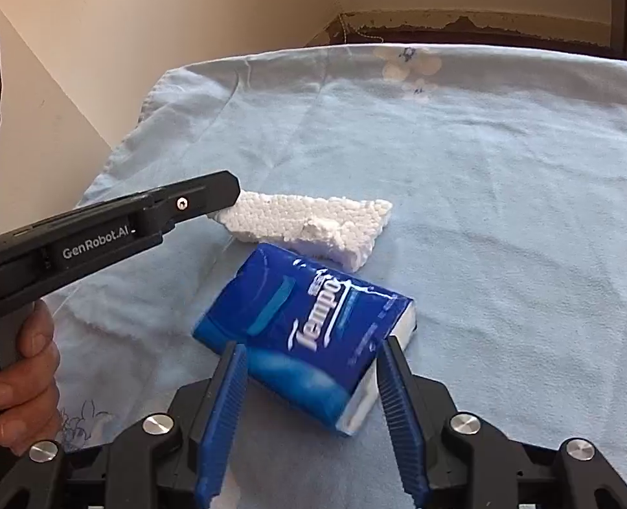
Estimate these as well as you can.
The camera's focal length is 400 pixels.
[request] Length of the straight line joining the spot at 135,154 and the spot at 404,213?
a. 0.24 metres b. 0.07 metres c. 0.13 metres d. 0.04 metres
[reply] a
[request] Compared with the spot at 622,101, is the spot at 148,130 farther from the camera?
a. Yes b. No
[reply] a
[request] Work out which of the spot at 109,100 and the spot at 508,116 is closer to the camera.
a. the spot at 508,116 b. the spot at 109,100
[reply] a
[request] Check whether the distance from the camera to the spot at 135,154 exceeds 0.5 metres.
a. Yes b. No
[reply] b
[request] Out of the spot at 499,40 and the spot at 404,213, which one is the farther away?
a. the spot at 404,213 b. the spot at 499,40
[reply] b
[request] Estimate the distance that separates the spot at 499,40 and the spot at 508,116.
a. 1.69 metres b. 1.11 metres c. 2.56 metres d. 0.73 metres
[reply] b
[request] Estimate the real-world distance between the spot at 109,100 and the spot at 148,130.
a. 1.15 metres b. 0.62 metres
[reply] b
